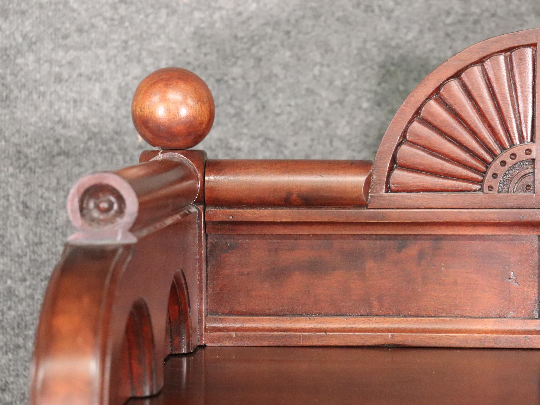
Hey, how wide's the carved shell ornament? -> 9.6 centimeters
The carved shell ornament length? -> 13.8 centimeters
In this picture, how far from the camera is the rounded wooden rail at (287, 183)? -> 68.5 centimeters
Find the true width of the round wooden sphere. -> 5.8 centimeters
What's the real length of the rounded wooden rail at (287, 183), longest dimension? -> 11.5 centimeters
